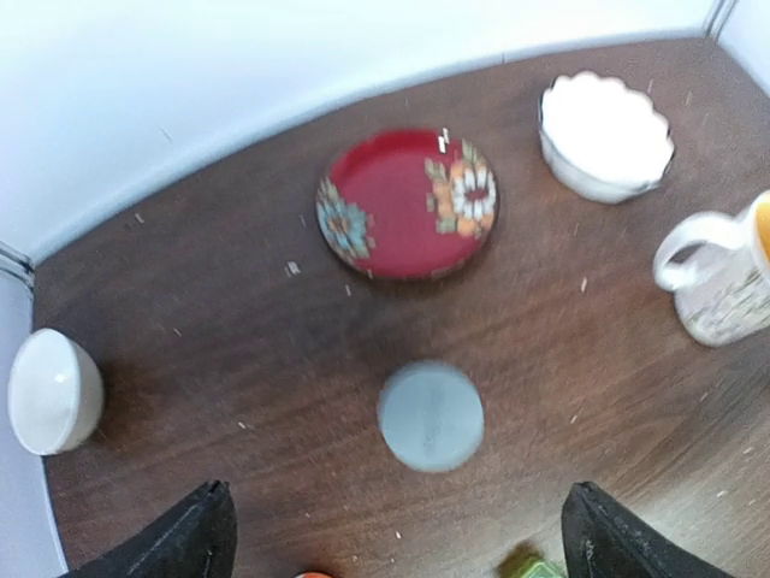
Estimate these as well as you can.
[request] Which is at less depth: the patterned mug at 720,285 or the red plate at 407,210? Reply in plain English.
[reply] Of the patterned mug at 720,285 and the red plate at 407,210, the one in front from the camera's view is the patterned mug.
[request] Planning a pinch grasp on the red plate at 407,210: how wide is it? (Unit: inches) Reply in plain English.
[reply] The red plate at 407,210 has a width of 6.2 inches.
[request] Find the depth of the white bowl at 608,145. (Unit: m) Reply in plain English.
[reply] The camera sees the white bowl at 608,145 at a depth of 0.324 meters.
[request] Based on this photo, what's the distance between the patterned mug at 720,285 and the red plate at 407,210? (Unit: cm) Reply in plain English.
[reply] The 3D distance between the patterned mug at 720,285 and the red plate at 407,210 comes to 26.9 centimeters.
